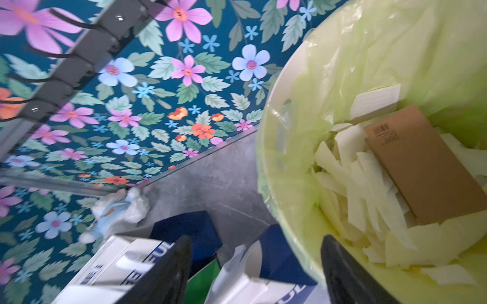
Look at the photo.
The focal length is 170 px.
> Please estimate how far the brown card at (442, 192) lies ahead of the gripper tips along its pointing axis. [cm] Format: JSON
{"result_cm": 9.9}
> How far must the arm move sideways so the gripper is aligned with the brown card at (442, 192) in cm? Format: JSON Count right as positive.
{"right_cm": 22.7}
